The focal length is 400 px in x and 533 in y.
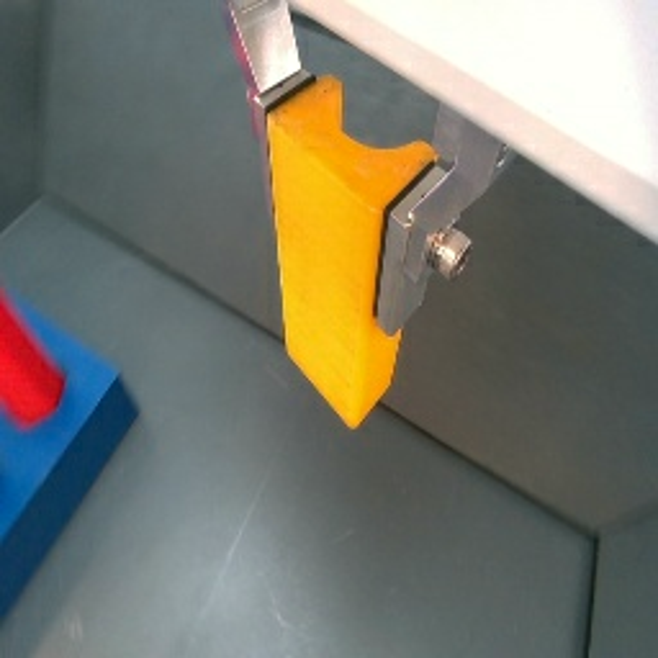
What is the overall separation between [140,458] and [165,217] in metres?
0.191

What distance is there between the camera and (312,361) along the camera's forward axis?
0.595ft

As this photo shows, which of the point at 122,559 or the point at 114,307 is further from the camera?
the point at 114,307

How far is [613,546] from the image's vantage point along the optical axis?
0.986ft

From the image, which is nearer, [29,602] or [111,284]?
[29,602]

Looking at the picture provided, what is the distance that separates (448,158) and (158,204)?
14.98 inches

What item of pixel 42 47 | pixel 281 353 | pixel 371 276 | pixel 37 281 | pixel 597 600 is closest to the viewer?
pixel 371 276

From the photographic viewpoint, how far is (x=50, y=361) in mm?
301

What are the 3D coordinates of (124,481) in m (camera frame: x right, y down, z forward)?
(-0.164, 0.096, 0.333)

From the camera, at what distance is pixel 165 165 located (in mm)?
416

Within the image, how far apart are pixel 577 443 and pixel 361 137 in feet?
0.830

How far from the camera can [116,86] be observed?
1.398ft

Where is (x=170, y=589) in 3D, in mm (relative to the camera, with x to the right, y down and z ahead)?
(-112, 146, 297)

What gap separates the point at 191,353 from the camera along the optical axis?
0.390m

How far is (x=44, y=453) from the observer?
289 mm

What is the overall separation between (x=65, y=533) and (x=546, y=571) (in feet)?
1.234

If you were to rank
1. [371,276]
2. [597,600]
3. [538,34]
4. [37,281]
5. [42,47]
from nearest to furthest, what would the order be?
[538,34] → [371,276] → [597,600] → [37,281] → [42,47]

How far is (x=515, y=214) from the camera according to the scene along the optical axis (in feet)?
1.005

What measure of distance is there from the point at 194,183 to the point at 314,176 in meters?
0.321

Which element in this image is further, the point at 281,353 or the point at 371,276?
the point at 281,353

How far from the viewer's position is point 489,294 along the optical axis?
31.9 centimetres

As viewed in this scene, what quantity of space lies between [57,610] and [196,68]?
1.205ft

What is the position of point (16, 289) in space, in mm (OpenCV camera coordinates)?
(-324, -32, 423)
